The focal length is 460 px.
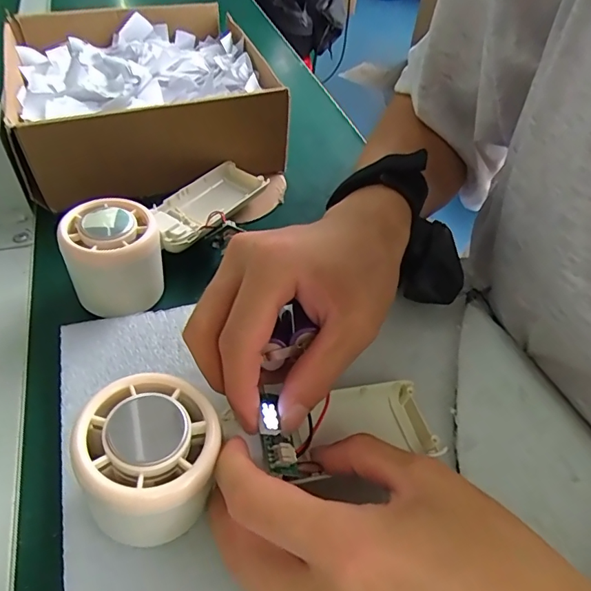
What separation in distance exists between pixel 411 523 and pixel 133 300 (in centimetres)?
20.1

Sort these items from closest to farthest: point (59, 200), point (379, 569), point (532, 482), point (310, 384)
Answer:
point (379, 569)
point (310, 384)
point (532, 482)
point (59, 200)

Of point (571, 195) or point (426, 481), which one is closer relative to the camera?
point (426, 481)

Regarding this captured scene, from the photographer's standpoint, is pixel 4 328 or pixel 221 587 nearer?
pixel 221 587

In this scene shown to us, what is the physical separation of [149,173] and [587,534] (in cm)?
35.2

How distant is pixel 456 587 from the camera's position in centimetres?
14.0

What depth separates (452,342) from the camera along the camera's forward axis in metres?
0.279

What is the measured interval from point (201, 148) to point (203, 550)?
28.0cm

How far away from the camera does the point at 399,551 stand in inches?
5.52

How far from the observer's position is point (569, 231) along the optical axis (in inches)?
8.65

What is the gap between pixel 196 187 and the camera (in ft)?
1.155

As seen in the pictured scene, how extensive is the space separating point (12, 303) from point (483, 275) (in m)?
0.318

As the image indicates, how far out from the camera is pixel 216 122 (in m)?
0.345

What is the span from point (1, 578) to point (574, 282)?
0.289m

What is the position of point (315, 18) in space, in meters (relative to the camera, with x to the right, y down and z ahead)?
(0.049, -0.726, 1.251)

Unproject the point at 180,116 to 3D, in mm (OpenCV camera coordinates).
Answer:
(-83, -127, 331)

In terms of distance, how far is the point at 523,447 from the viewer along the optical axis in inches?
9.11

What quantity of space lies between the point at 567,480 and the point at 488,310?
0.123 metres

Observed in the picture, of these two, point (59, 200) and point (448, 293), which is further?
point (59, 200)

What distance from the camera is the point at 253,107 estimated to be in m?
0.350

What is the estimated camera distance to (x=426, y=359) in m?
0.273

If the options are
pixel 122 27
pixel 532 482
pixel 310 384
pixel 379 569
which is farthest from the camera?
pixel 122 27

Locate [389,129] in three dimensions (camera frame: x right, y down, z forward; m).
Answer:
(0.070, -0.124, 0.358)
